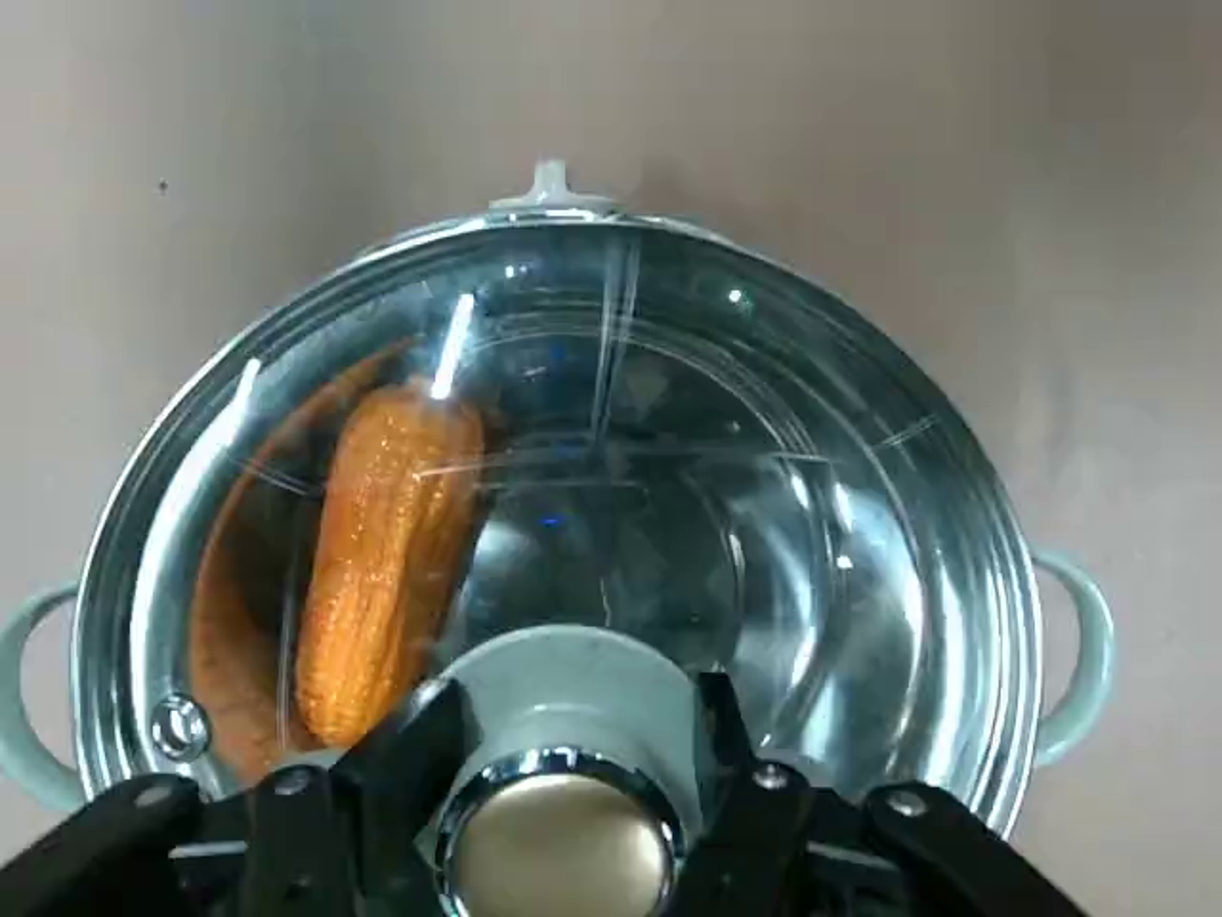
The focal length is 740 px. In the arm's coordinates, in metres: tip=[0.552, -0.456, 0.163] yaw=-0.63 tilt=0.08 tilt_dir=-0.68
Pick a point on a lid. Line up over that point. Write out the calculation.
Lid: at (631, 461)
Going straight down, the gripper lands at: (575, 709)
Offset right in the image: about 0.022 m
Offset up in the image: about 0.037 m
Image right, in the arm's axes = (cos(yaw), sin(yaw)) = (cos(-0.63), sin(-0.63)) = (0.808, -0.589)
Image up, in the arm's axes = (-sin(yaw), cos(yaw)) = (0.589, 0.808)
Move = offset right * image right + offset up * image up = 0.022 * (0.808, -0.589) + 0.037 * (0.589, 0.808) = (0.040, 0.017) m
Target = tip + move = (0.552, -0.456) + (0.040, 0.017) = (0.592, -0.439) m
Length of the move = sqrt(0.040^2 + 0.017^2) = 0.043 m
Already lined up (within 0.02 m)? 0.043 >= 0.02, so no
